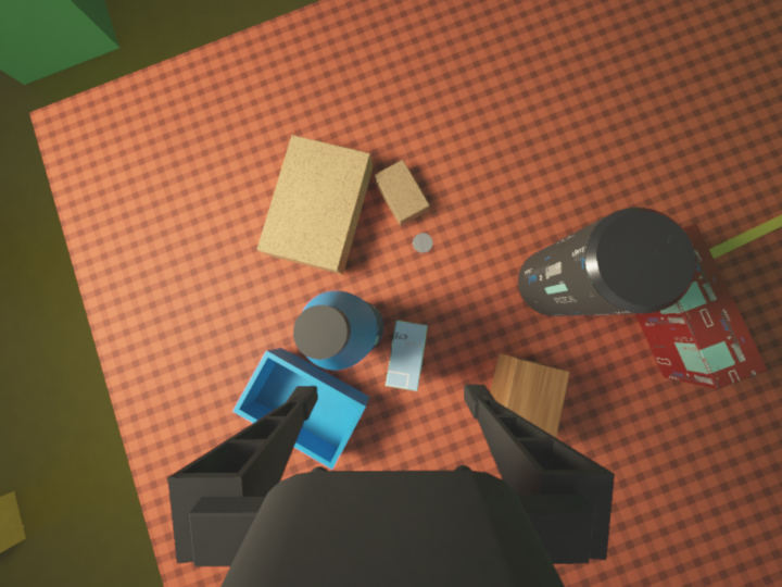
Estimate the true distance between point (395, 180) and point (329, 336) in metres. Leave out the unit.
0.194
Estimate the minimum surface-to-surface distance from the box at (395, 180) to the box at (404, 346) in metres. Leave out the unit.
0.095
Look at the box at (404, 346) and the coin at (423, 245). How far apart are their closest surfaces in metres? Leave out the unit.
0.071
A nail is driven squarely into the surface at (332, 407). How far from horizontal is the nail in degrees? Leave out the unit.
90
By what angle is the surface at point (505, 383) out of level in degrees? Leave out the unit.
89
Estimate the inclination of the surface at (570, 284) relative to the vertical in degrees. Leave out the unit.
0
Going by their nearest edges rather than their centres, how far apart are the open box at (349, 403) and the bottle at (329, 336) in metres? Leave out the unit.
0.026
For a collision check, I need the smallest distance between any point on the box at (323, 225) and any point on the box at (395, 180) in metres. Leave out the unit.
0.006
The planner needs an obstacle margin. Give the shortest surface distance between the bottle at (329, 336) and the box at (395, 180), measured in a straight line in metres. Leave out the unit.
0.083
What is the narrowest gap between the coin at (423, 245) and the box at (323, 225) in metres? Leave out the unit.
0.060
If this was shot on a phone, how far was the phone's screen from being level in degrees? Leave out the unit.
5
